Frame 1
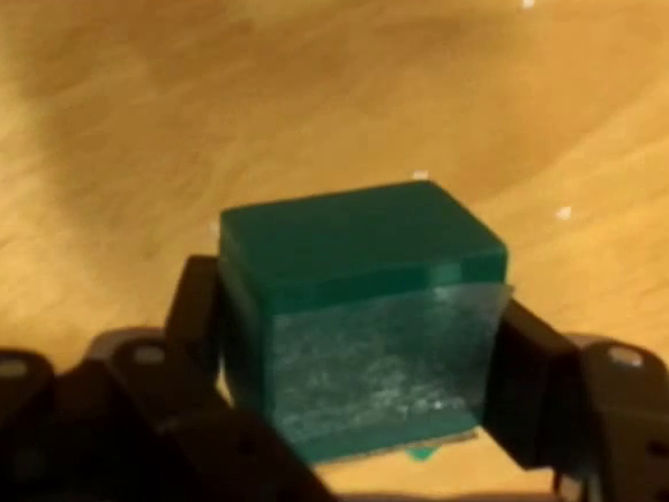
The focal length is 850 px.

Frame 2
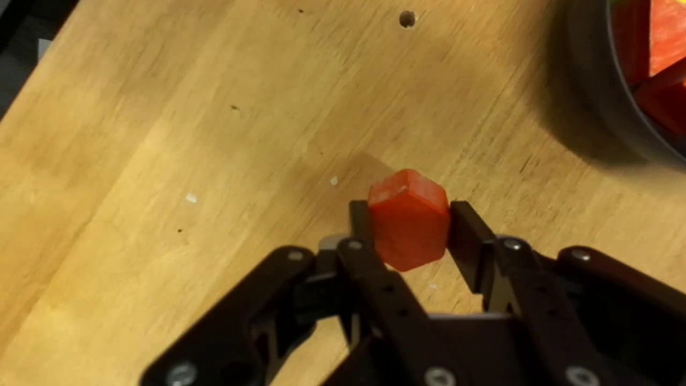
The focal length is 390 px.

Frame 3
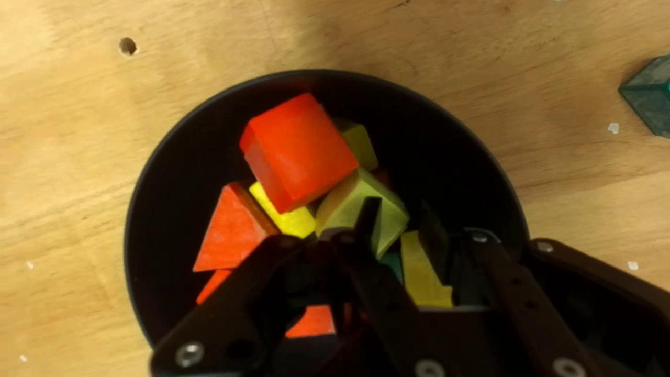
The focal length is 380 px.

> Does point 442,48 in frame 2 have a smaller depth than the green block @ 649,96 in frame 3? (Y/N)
N
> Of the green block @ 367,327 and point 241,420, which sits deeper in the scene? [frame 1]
The green block @ 367,327
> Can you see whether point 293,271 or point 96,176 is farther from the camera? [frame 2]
Point 96,176
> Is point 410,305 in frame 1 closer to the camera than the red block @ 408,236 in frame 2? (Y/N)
Y
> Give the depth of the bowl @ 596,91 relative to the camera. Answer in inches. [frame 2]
Roughly 8 inches
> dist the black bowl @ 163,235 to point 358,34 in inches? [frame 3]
Roughly 6 inches
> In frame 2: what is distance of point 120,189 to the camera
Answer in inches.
Roughly 9 inches
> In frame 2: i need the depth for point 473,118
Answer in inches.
Roughly 9 inches
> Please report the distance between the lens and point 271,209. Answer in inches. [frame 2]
Roughly 9 inches
